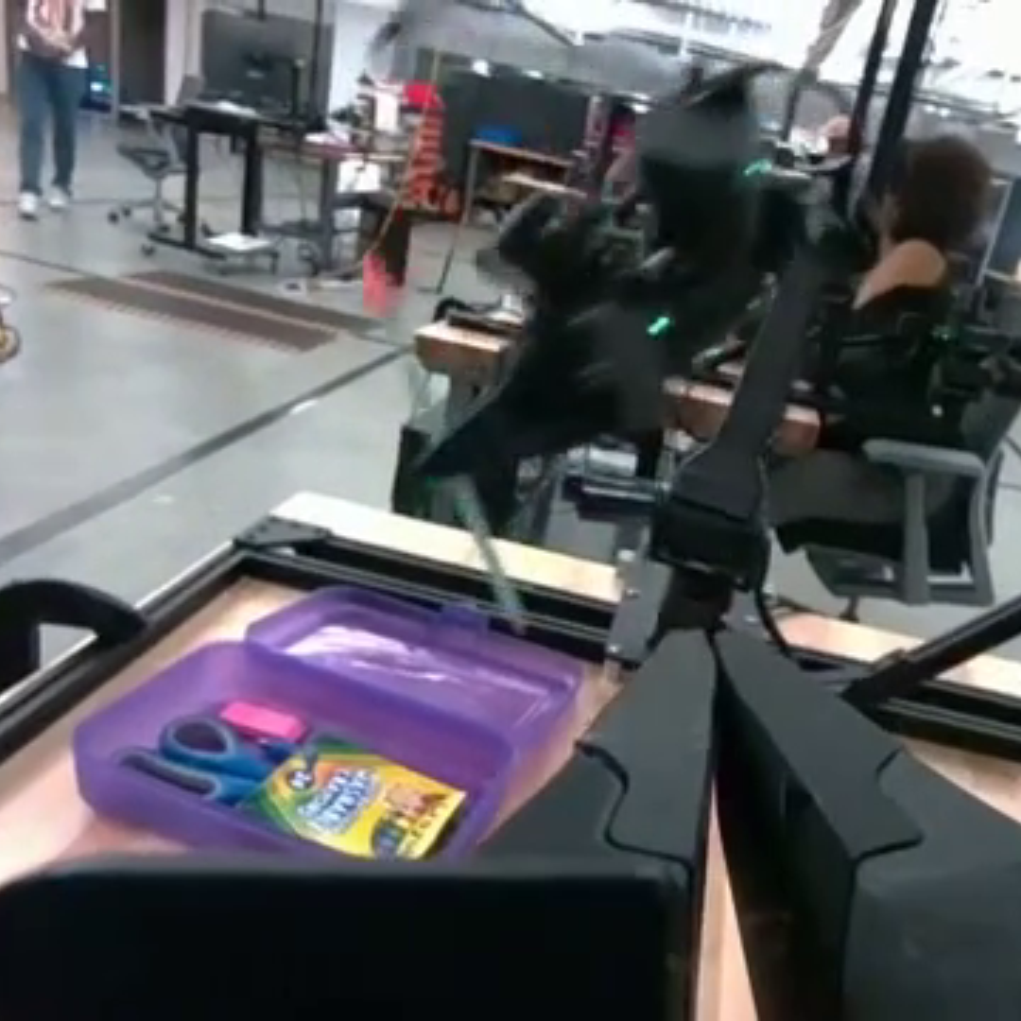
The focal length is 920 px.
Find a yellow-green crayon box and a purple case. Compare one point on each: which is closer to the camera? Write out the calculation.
Yellow-green crayon box: at (347, 798), depth ≈ 49.2 cm
Purple case: at (423, 653), depth ≈ 67.9 cm
Compare the depths: 49.2 < 67.9
Closer to the camera: yellow-green crayon box
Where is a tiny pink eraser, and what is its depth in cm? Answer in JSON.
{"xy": [259, 721], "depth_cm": 54.4}
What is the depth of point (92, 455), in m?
2.960
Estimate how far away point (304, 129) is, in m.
5.005
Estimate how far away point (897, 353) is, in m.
1.659
